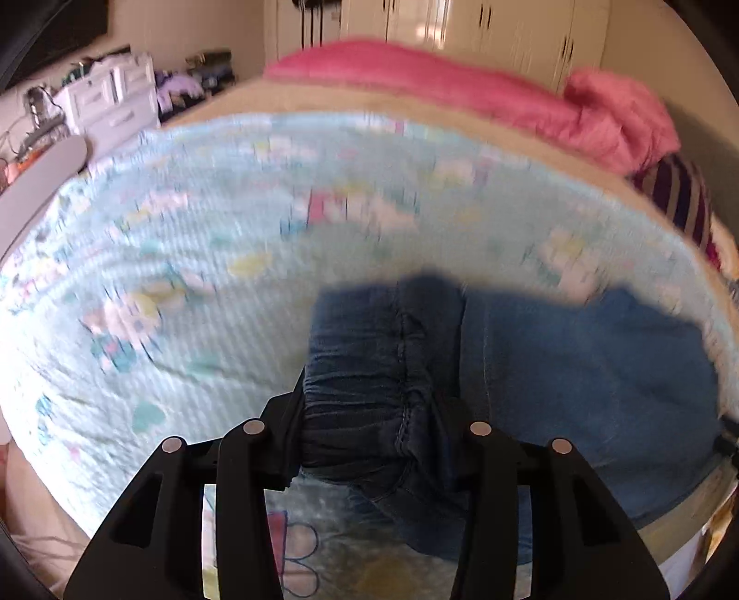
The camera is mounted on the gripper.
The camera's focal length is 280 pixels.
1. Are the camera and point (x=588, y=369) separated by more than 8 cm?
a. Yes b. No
a
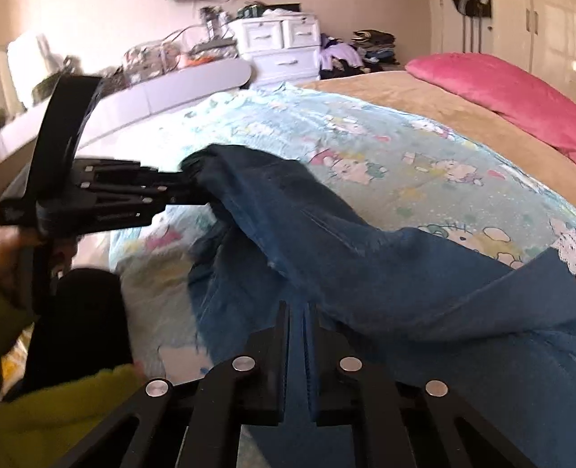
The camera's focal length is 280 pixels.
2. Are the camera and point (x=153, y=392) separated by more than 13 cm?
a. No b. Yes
a
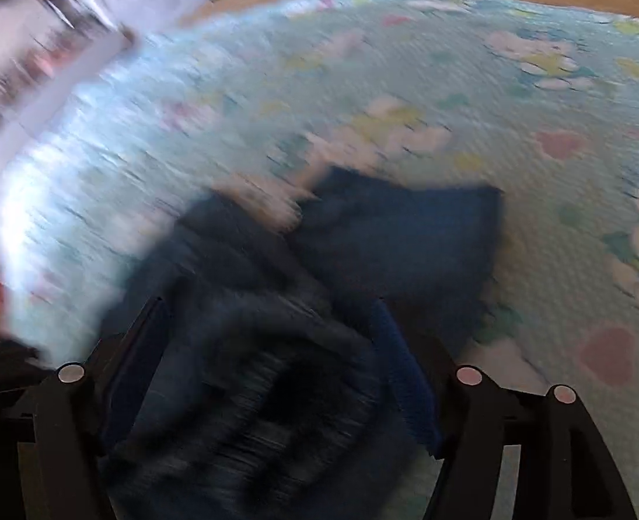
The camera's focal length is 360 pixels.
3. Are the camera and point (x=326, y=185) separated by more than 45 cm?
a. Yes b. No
b
